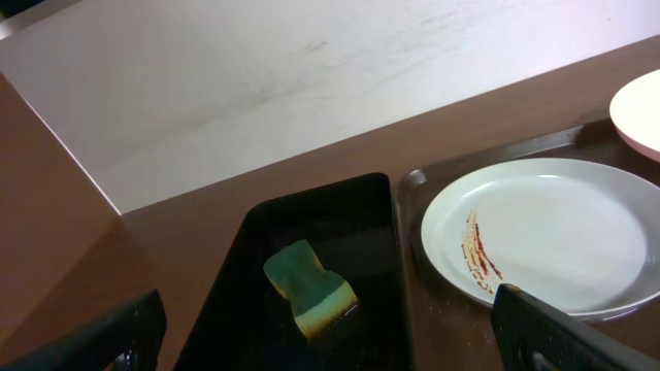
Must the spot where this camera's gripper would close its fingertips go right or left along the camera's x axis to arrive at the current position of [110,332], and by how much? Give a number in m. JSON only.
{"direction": "left", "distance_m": 0.051}

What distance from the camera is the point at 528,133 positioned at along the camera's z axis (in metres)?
0.432

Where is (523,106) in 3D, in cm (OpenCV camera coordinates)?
(28.5, -11.8, 49.4)

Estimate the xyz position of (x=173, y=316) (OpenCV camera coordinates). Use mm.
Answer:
(-180, 149, 379)

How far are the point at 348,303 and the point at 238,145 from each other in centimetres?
44.0

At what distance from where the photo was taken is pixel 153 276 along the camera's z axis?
46.9 cm

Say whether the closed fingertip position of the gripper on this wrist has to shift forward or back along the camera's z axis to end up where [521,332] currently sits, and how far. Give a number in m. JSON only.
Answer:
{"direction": "back", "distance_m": 0.020}

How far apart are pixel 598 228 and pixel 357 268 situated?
8.34 inches

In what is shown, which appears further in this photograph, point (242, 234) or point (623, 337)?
point (242, 234)

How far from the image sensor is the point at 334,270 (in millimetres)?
345

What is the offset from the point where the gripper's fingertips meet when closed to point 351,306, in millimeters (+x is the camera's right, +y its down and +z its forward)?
(18, 73, 201)

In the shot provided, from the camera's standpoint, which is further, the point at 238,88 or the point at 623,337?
the point at 238,88

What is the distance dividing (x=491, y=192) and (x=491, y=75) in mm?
304

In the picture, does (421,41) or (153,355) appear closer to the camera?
(153,355)

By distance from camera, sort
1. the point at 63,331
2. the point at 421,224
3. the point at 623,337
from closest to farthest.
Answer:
1. the point at 623,337
2. the point at 421,224
3. the point at 63,331

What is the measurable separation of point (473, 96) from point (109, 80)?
2.104 ft

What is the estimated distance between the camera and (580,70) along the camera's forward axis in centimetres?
52.2

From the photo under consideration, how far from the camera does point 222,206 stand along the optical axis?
1.893ft

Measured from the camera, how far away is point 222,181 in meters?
0.672

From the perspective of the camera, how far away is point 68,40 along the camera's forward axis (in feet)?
1.821

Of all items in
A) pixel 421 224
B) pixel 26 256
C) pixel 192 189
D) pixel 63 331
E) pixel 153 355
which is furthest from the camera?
pixel 192 189

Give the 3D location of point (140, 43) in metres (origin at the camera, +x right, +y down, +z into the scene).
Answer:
(-0.319, -0.238, 0.554)

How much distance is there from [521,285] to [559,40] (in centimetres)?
47.3

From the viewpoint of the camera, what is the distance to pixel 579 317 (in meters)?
0.223

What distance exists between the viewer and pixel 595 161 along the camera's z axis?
0.344 metres

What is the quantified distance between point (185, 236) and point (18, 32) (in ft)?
1.449

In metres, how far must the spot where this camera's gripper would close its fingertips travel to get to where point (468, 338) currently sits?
0.192
